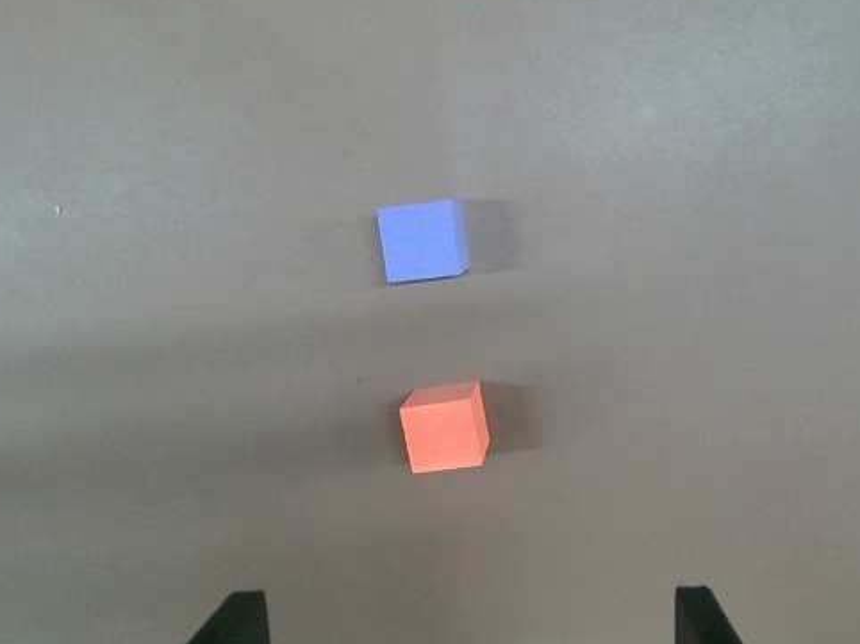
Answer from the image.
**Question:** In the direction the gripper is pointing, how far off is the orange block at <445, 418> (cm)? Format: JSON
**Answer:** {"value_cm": 42.0}

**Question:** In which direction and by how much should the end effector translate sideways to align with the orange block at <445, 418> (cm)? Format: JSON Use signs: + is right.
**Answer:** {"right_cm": -4.7}

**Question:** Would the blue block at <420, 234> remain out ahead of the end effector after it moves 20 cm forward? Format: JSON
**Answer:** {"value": true}

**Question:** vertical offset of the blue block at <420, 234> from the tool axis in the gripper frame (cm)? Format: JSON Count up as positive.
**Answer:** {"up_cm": 10.5}

